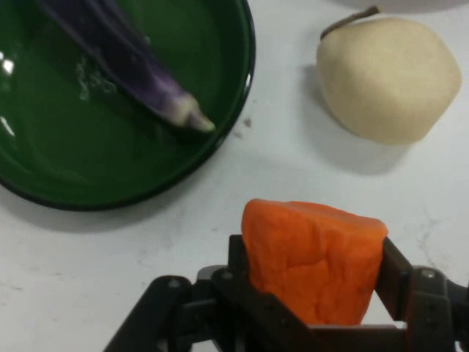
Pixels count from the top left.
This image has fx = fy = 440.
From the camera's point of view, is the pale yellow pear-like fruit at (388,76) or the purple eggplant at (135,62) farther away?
The purple eggplant
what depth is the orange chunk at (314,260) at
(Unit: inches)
6.2 in
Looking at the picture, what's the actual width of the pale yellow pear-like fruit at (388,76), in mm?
94 mm
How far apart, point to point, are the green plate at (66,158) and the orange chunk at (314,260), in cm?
23.6 cm
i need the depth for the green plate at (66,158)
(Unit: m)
0.333 m
